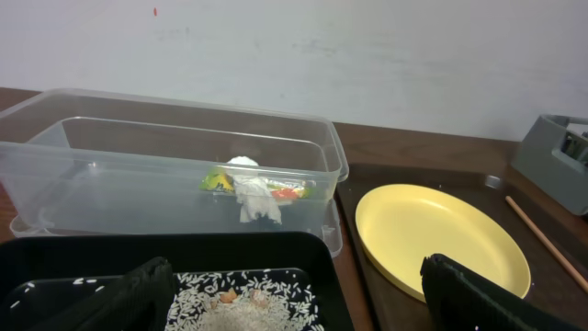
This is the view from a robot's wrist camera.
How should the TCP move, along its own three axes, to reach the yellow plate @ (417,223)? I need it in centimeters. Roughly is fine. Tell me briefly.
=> You'd move 15 centimeters right, 15 centimeters down and 23 centimeters forward.
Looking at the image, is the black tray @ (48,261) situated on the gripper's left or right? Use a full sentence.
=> From the hand's current position, the black tray @ (48,261) is to the left.
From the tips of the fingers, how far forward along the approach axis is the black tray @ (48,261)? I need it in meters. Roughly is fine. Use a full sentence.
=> Looking down the gripper's axis, the fingertips are behind the black tray @ (48,261) by 0.11 meters.
